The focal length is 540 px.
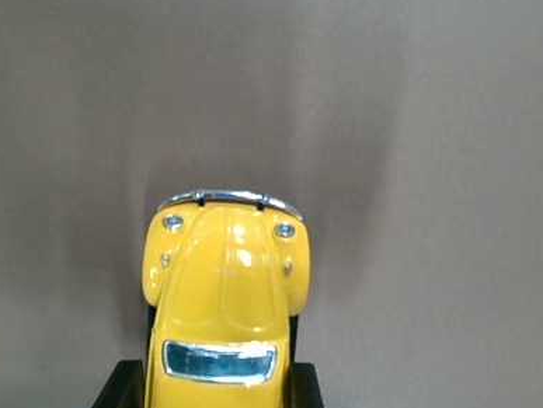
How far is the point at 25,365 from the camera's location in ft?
0.560

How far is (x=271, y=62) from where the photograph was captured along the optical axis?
15.8cm

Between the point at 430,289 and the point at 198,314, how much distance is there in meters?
0.077

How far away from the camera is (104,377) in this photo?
0.568ft

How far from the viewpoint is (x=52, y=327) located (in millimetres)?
169

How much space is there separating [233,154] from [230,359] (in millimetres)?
59

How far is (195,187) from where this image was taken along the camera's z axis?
6.44 inches

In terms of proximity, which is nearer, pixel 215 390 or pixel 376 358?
pixel 215 390

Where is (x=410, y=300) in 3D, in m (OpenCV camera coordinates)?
(0.044, 0.031, 0.175)

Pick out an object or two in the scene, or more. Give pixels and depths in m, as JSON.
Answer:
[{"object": "car", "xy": [220, 377], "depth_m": 0.140}]

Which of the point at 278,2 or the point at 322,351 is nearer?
the point at 278,2

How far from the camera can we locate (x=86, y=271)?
166mm

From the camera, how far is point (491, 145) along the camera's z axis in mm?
167

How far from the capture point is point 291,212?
0.161 m

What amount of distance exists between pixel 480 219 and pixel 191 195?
0.090 metres

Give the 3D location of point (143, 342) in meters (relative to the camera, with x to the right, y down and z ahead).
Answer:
(-0.041, 0.044, 0.172)

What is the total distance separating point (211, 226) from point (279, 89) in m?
0.047
